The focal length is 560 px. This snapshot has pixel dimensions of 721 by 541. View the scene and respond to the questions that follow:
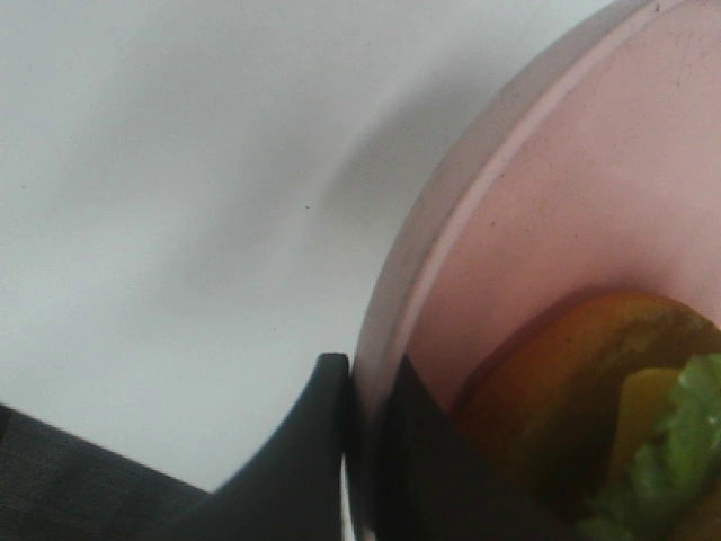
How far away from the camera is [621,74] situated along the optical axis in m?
0.128

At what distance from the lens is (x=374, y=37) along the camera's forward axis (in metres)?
0.218

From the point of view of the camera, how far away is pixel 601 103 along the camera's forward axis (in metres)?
0.131

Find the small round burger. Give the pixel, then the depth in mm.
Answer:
[597,417], 138 mm

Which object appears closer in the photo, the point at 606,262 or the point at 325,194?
the point at 606,262

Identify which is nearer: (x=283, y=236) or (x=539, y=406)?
(x=539, y=406)

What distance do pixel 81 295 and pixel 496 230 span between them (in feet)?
0.462

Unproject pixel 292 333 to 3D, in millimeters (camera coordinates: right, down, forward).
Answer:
(-28, 34, 231)

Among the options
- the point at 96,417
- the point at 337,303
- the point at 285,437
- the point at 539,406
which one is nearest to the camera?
the point at 285,437

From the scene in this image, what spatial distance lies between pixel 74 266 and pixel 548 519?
17.3 centimetres

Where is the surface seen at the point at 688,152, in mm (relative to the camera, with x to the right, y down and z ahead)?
(87, -26, 151)

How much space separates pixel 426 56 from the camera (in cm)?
23.1

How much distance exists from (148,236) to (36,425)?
0.243 ft

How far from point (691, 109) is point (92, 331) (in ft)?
0.638

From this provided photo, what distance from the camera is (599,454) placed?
0.136 m

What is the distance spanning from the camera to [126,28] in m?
0.181

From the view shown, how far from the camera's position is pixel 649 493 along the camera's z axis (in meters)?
0.122

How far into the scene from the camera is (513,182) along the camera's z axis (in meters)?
0.131
